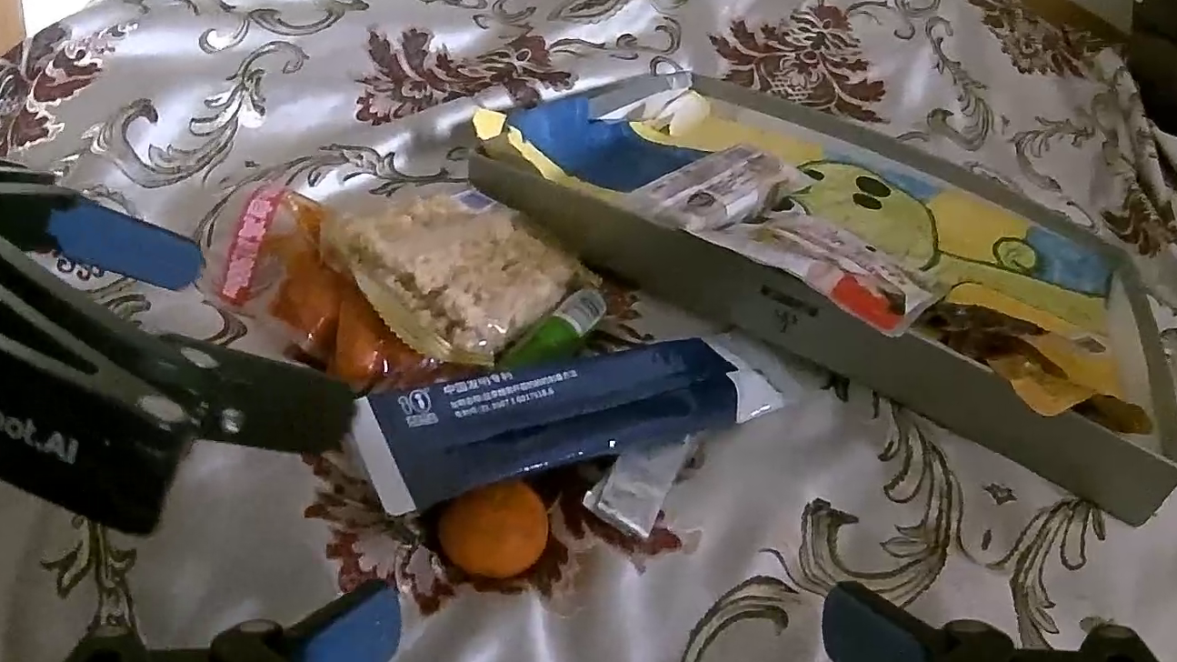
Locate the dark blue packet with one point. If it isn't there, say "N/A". (549, 412)
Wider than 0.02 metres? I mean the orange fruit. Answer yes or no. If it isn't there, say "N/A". yes
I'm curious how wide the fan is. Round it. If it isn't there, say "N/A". N/A
